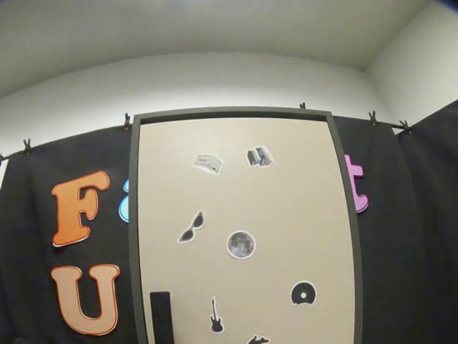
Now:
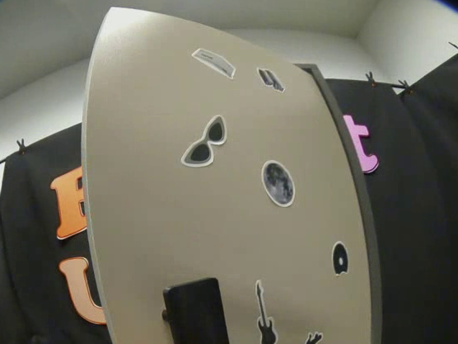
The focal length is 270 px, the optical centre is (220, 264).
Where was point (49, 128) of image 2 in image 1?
[56, 132]
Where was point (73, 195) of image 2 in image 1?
[75, 205]
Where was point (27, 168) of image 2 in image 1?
[30, 170]
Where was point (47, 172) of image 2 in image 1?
[50, 176]
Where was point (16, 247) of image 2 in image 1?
[10, 244]
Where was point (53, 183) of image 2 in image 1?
[55, 189]
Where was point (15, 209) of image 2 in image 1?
[13, 209]
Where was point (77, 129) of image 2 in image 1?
[82, 141]
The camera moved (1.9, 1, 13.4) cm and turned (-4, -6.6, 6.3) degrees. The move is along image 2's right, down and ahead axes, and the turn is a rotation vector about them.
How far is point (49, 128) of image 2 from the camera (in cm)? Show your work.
Match in image 1: (56, 132)
Lens distortion: too large to triangulate
Estimated depth ≈ 95.5 cm
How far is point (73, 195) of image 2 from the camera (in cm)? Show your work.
Match in image 1: (75, 205)
Lens distortion: too large to triangulate
Estimated depth ≈ 90.0 cm
